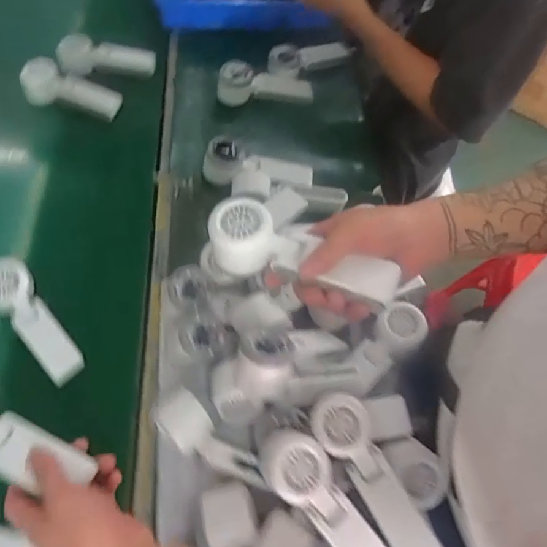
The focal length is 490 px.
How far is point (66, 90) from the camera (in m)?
0.816
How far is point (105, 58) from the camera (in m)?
0.877
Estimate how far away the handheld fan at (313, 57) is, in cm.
89.4
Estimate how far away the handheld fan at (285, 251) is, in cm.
42.1
